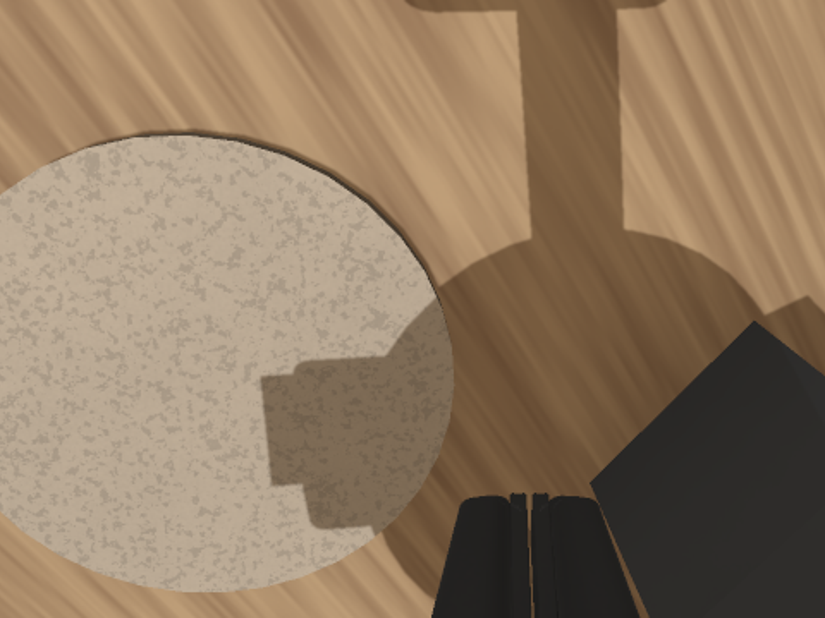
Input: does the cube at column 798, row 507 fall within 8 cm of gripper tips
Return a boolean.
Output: True
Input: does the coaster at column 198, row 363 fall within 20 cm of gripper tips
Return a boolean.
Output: True
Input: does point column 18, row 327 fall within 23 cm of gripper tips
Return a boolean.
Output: True
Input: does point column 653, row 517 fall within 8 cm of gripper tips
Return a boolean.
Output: True
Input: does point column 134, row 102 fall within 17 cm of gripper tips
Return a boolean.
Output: True
